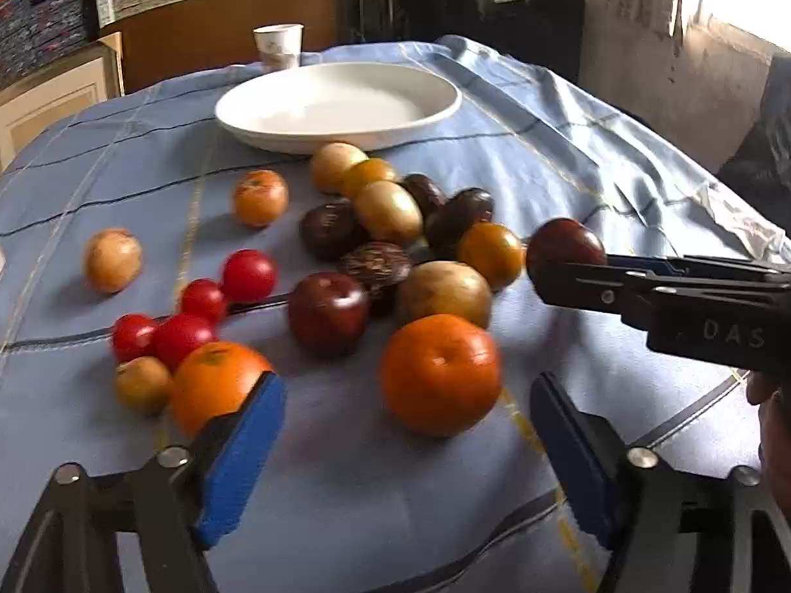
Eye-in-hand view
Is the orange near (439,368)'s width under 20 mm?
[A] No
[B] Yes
A
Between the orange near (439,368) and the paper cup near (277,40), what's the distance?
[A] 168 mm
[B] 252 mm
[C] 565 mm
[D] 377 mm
C
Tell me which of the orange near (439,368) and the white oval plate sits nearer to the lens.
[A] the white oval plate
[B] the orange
B
